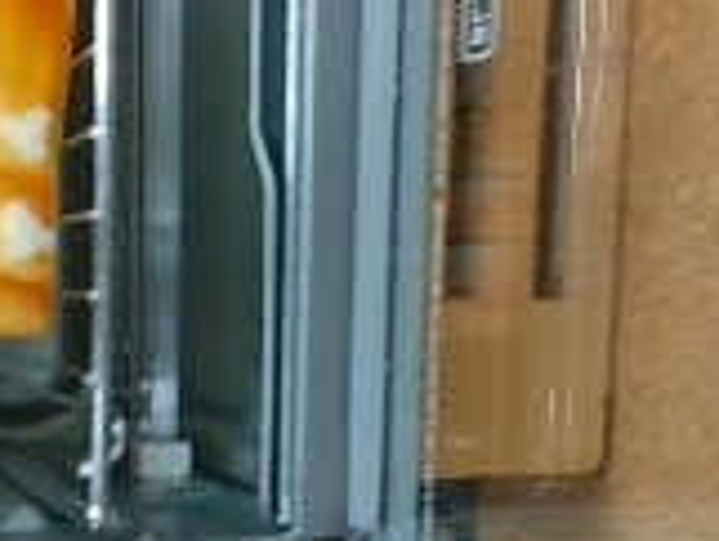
Question: How much farther from the viewer is pixel x=69, y=449 than pixel x=136, y=444 in centimeters?
Answer: About 7 cm.

Question: What distance is there between pixel x=355, y=471 and pixel x=136, y=444 in centimeters?
Answer: About 12 cm.

Question: Depth to pixel x=614, y=440, please. I need it in centimeters.
Answer: About 35 cm.

Question: Is pixel x=171, y=507 out past 20 cm from the camera? Return a boolean.
Answer: True

Question: Work out how far pixel x=355, y=471 is from the camera's viewpoint. I need it in centimeters.
Answer: About 32 cm.

Question: Work out how far pixel x=430, y=252 is from the camera's viewpoint. I need it in centimeters.
Answer: About 31 cm.

Question: Pixel x=78, y=46 — depth in centimeters?
Answer: About 32 cm.

